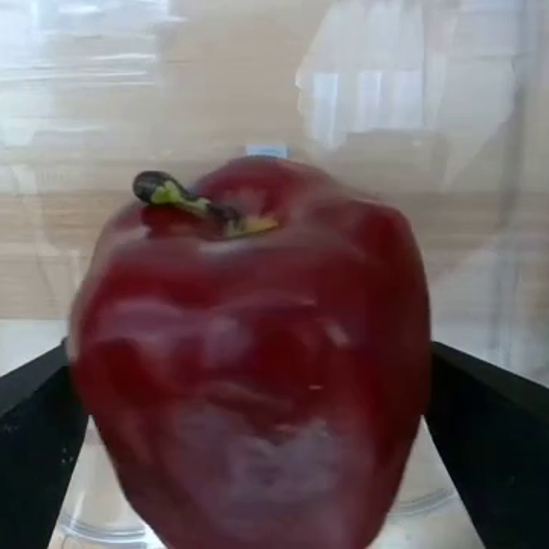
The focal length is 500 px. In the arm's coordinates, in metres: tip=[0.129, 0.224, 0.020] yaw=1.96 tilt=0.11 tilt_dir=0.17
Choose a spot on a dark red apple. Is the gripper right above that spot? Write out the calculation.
Dark red apple: pixel (250, 343)
Spot straight below the gripper: (256, 361)
Gap right in the image ≈ -0.004 m
Gap up in the image ≈ 0.023 m
Image right, in the arm's axes = (cos(yaw), sin(yaw)) = (cos(1.96), sin(1.96)) = (-0.379, 0.925)
Image up, in the arm's axes = (-sin(yaw), cos(yaw)) = (-0.925, -0.379)
Move = gap right * image right + gap up * image up = -0.004 * (-0.379, 0.925) + 0.023 * (-0.925, -0.379) = (-0.020, -0.012) m
Goal = tip + move = (0.129, 0.224) + (-0.020, -0.012) = (0.109, 0.212) m
Distance to move = sqrt((-0.020)^2 + (-0.012)^2) = 0.023 m
Lined up (within 0.02 m)? 0.023 >= 0.02, so no
